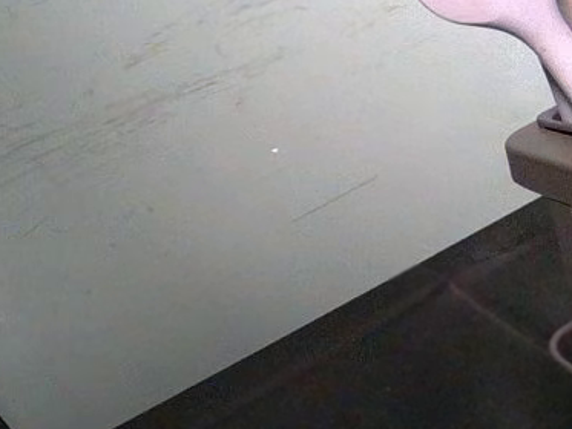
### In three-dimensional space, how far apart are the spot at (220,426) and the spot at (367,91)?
464 millimeters

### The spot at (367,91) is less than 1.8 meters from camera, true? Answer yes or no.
yes

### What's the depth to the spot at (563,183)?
167 millimeters

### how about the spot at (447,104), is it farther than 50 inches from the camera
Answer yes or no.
no

